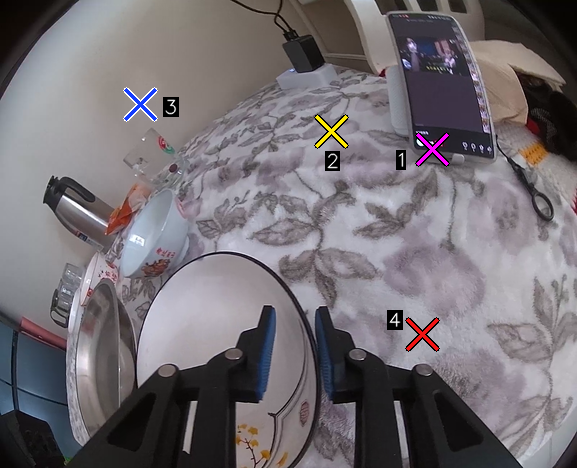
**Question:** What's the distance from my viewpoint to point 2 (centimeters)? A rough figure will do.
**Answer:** ~21 cm

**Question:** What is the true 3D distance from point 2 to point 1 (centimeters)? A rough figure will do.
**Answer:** ~12 cm

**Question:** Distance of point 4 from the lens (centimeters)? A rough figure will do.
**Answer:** ~10 cm

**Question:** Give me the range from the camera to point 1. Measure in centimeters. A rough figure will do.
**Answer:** ~13 cm

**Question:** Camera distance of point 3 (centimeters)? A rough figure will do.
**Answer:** ~36 cm

